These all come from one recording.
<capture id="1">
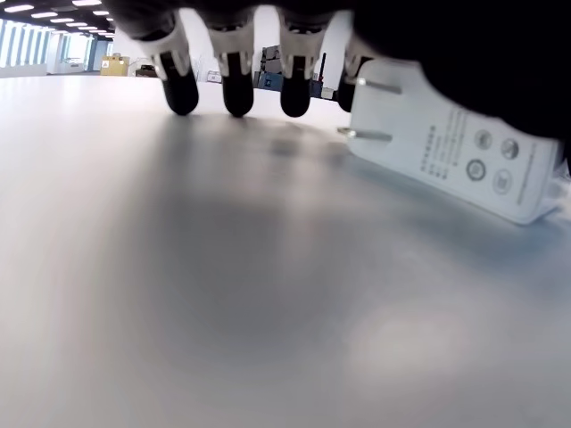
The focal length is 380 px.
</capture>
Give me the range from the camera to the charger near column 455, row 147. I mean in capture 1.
8.5 centimetres
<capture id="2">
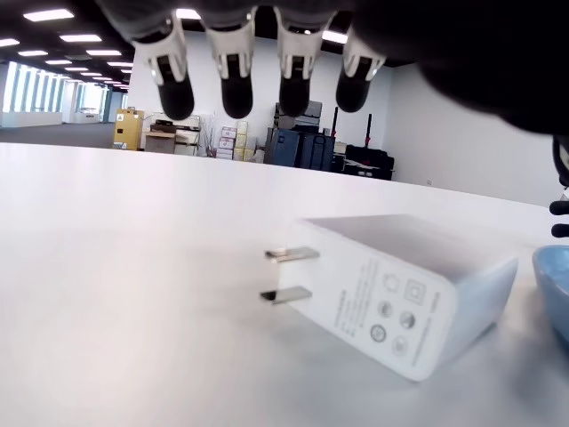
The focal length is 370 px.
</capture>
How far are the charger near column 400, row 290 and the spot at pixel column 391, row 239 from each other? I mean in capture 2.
2.6 centimetres
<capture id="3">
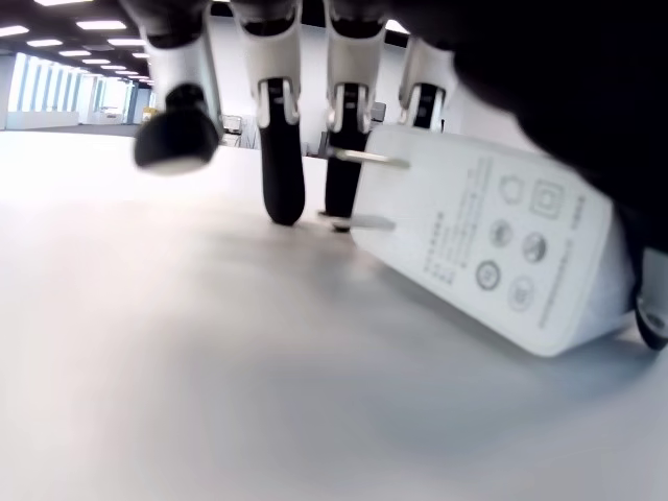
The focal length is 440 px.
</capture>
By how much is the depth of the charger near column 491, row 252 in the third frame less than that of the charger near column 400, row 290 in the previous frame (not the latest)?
2.2 centimetres
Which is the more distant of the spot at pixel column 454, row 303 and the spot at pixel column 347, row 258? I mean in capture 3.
The spot at pixel column 347, row 258
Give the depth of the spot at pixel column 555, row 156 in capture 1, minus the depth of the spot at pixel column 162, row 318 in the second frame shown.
-4.1 centimetres
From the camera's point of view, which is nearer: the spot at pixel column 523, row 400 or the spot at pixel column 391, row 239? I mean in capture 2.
The spot at pixel column 523, row 400
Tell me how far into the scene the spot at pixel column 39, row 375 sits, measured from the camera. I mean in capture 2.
6.7 centimetres
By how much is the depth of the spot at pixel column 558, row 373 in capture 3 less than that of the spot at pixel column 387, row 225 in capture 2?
7.7 centimetres
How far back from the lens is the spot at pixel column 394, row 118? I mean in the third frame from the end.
9.7 centimetres
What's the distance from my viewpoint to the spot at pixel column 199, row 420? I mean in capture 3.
3.9 centimetres
